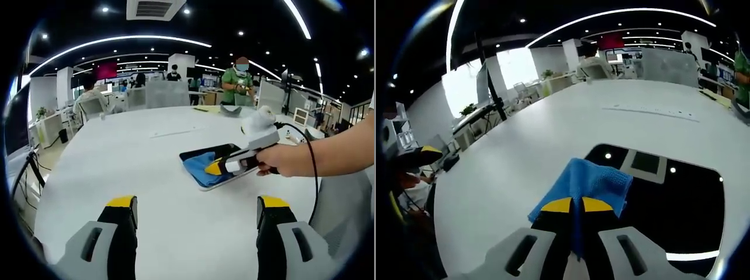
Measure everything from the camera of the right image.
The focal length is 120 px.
- depth from camera for the blue cleaning cloth at (586, 184)
Answer in cm. Format: JSON
- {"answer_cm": 12.0}
- depth from camera for the spot at (545, 132)
Answer in cm. Format: JSON
- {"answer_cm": 30.9}
- depth from camera for the white table at (522, 151)
Answer in cm. Format: JSON
- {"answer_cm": 25.8}
- depth from camera for the spot at (619, 57)
Answer in cm. Format: JSON
- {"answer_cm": 209.1}
- depth from camera for the spot at (538, 130)
Answer in cm. Format: JSON
- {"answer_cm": 32.8}
- depth from camera for the spot at (545, 192)
Answer in cm. Format: JSON
- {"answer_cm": 15.6}
